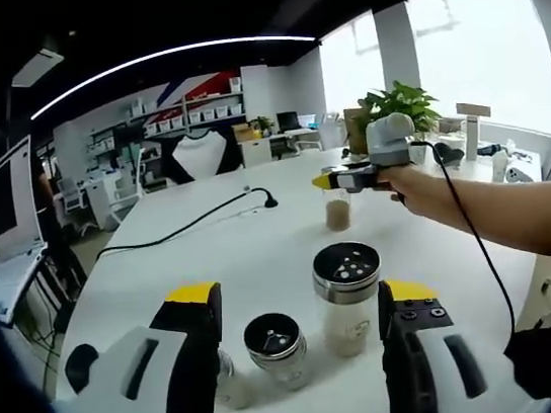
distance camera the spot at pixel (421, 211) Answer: ~24.1 cm
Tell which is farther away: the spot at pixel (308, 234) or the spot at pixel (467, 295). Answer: the spot at pixel (308, 234)
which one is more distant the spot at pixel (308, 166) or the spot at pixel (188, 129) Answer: the spot at pixel (188, 129)
